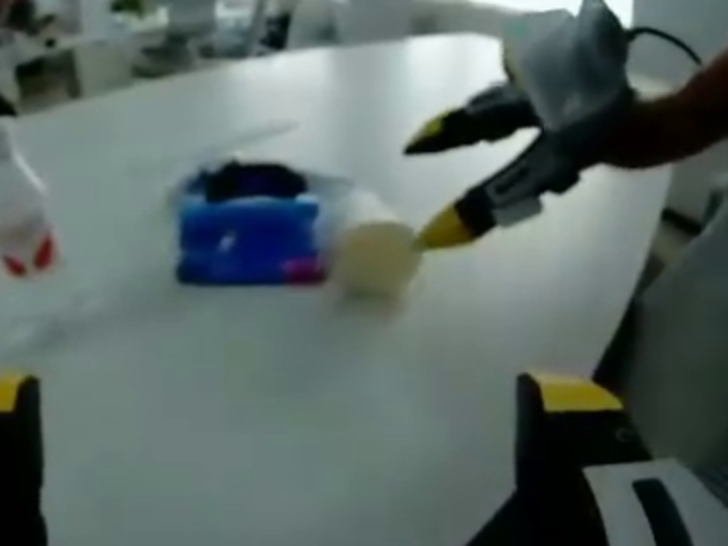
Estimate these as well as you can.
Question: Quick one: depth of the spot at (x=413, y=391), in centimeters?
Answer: I'd say 28.0 centimeters.

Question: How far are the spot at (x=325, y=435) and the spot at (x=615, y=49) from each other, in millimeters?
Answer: The distance is about 270 millimeters.

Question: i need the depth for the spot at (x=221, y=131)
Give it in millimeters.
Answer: The depth is 643 millimeters.

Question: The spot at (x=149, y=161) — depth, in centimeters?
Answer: Roughly 54.3 centimeters.

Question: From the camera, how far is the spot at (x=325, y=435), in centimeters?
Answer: I'd estimate 24.9 centimeters.

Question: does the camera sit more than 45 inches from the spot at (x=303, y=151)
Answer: no

